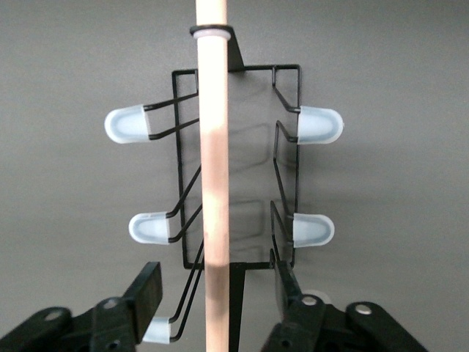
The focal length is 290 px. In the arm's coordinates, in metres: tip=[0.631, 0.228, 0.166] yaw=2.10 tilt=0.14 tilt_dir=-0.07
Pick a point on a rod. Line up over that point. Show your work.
Rod: pixel (214, 184)
Spot straight below the gripper: (218, 286)
Offset right in the image: about 0.001 m
Offset up in the image: about 0.063 m
Image right, in the arm's axes = (cos(yaw), sin(yaw)) = (cos(2.10), sin(2.10)) = (-0.505, 0.863)
Image up, in the arm's axes = (-sin(yaw), cos(yaw)) = (-0.863, -0.505)
Move = offset right * image right + offset up * image up = 0.001 * (-0.505, 0.863) + 0.063 * (-0.863, -0.505) = (-0.055, -0.031) m
New position = tip + move = (0.631, 0.228) + (-0.055, -0.031) = (0.576, 0.197) m
Length of the move = sqrt((-0.055)^2 + (-0.031)^2) = 0.063 m
Lined up already (within 0.02 m)? 0.063 >= 0.02, so no
